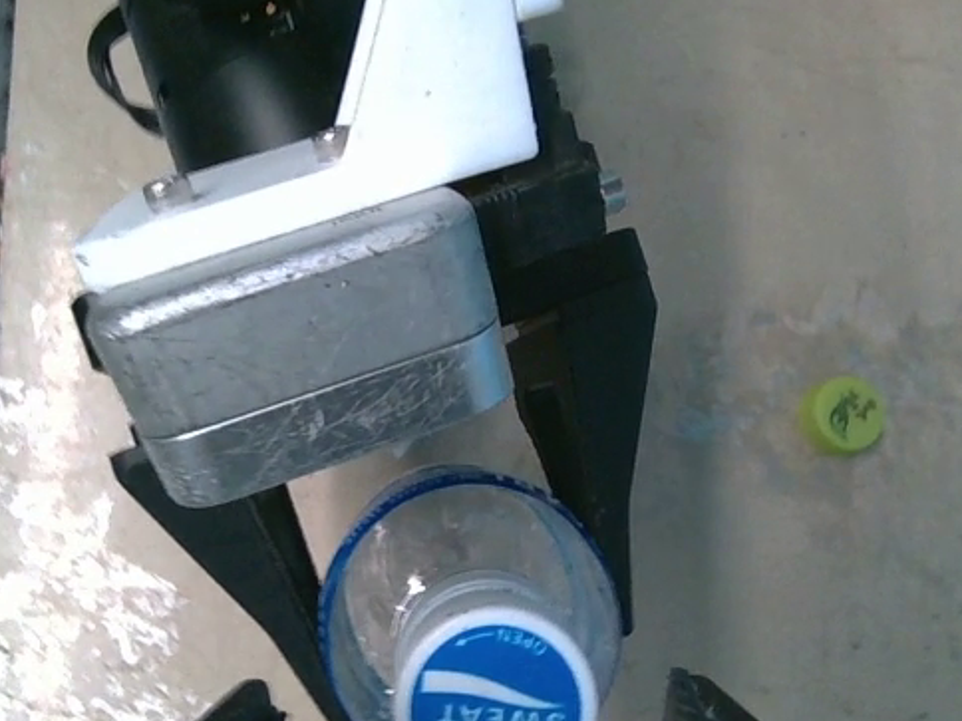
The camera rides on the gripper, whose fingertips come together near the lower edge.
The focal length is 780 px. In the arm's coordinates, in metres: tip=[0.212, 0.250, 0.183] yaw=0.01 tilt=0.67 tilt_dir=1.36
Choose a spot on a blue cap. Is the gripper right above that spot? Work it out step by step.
Blue cap: pixel (493, 694)
Where the gripper would land: (456, 700)
Offset right in the image ~ 0.005 m
Offset up in the image ~ 0.000 m
Image right, in the arm's axes = (cos(yaw), sin(yaw)) = (cos(0.01), sin(0.01)) = (1.000, 0.010)
Image up, in the arm's axes = (-sin(yaw), cos(yaw)) = (-0.010, 1.000)
Move = offset right * image right + offset up * image up = 0.005 * (1.000, 0.010) + 0.000 * (-0.010, 1.000) = (0.005, 0.000) m
Goal = tip + move = (0.212, 0.250) + (0.005, 0.000) = (0.217, 0.250) m
Distance to move = sqrt(0.005**2 + 0.000**2) = 0.005 m
Lined up (within 0.02 m)? 0.005 < 0.02, so yes
